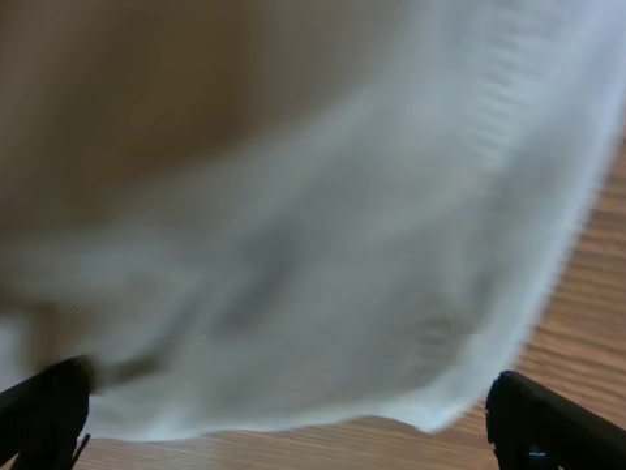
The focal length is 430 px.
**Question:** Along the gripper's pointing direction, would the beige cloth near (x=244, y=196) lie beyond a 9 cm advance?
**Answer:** Nope.

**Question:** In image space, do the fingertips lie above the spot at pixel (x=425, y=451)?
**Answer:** Yep.

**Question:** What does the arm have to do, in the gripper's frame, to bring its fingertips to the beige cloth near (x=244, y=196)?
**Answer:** Left 1.4 cm, up 2.5 cm and forward 5.4 cm.

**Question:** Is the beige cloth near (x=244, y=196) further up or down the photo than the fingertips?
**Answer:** Up.

